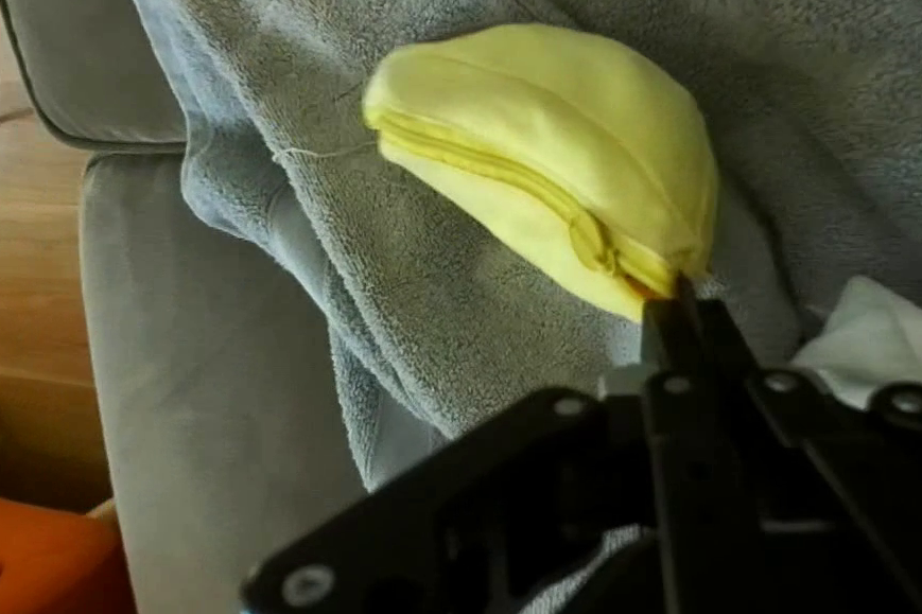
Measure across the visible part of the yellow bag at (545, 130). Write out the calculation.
Actual span ≈ 9.1 cm
Endpoints: (426, 42), (712, 252)
Span in the image = √((712 - 426)² + (252 - 42)²) = 355 px
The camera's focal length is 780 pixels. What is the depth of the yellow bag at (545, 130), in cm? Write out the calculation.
Depth = focal length · actual span / span in the image = 780 · 9.1 / 355 = 20.0 cm
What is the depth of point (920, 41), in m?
0.236
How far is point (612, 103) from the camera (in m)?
0.185
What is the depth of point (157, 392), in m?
0.477
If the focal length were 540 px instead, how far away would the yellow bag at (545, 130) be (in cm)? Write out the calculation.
Depth = focal length · actual span / span in the image = 540 · 9.1 / 355 = 13.8 cm
